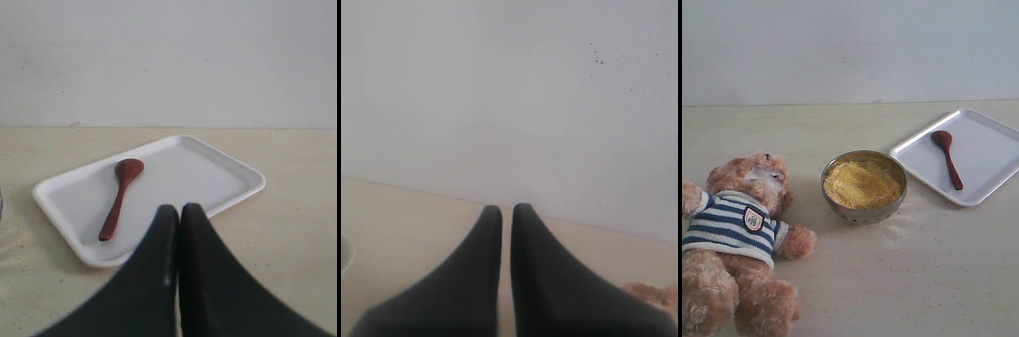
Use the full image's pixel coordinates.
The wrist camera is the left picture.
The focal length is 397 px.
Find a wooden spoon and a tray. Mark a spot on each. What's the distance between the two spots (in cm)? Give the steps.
Wooden spoon: at (120, 195), depth: about 50.4 cm
Tray: at (240, 179), depth: about 54.7 cm
Difference across the image: about 15.9 cm
Depth difference = 54.7 - 50.4 = 4.3 cm
Straight-line distance = sqrt(difference across the image^2 + depth difference^2) = sqrt(15.9^2 + 4.3^2) = 16.5 cm
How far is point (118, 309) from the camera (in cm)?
6.6
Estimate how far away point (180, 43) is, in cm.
64.0
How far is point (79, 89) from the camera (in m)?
0.686
